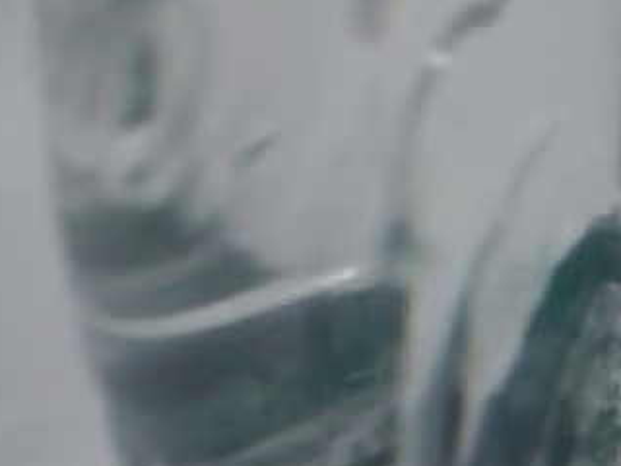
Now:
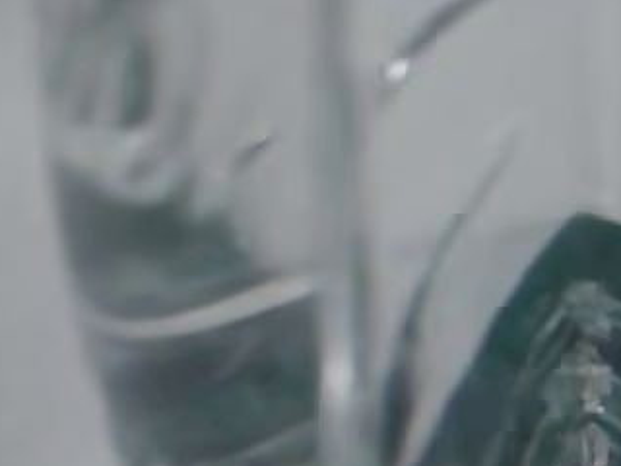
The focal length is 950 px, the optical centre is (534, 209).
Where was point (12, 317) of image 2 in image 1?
[22, 317]
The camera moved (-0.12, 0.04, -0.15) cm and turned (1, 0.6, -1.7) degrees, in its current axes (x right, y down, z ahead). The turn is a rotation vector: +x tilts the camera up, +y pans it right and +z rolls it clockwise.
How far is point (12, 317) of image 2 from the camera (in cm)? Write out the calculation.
In image 1: (22, 317)
Lens distortion: too large to triangulate
Depth by eye ≈ 22.0 cm
